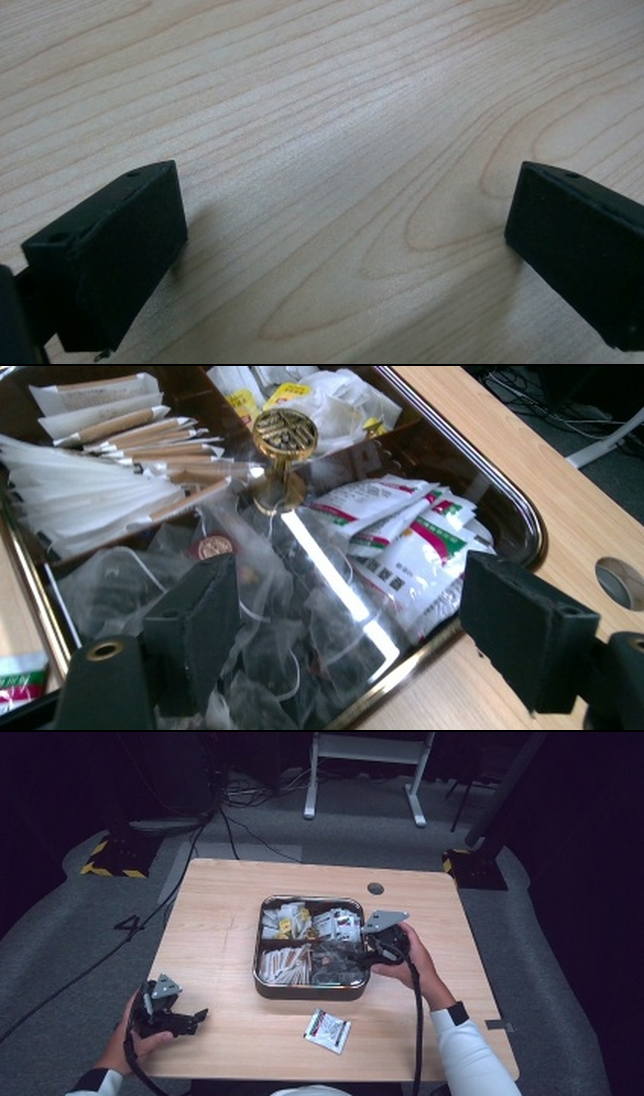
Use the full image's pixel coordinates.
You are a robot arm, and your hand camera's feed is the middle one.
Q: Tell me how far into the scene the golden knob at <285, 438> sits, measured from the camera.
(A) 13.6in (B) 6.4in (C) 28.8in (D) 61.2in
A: B
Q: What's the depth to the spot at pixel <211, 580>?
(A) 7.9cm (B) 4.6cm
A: A
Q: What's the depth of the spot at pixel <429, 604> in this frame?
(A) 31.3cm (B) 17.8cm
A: B
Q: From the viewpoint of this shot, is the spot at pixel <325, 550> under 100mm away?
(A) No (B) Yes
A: A
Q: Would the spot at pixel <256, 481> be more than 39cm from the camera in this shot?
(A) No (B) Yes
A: A
